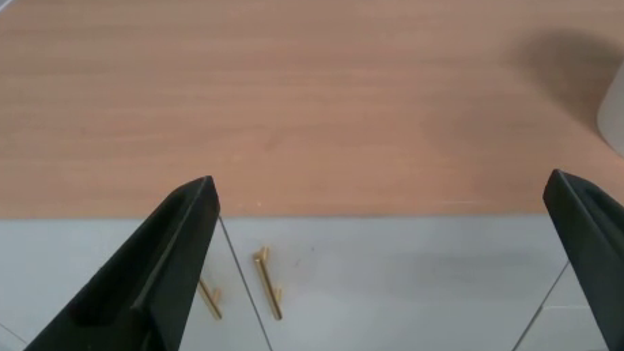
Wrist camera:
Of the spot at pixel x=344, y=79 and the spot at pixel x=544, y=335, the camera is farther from the spot at pixel x=544, y=335.
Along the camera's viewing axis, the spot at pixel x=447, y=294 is 58 cm out.
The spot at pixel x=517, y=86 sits 55 cm from the camera.
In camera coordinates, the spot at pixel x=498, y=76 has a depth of 57 cm.
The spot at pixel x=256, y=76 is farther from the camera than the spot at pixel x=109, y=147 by 8 cm.
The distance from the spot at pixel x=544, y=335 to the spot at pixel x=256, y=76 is 62 cm.
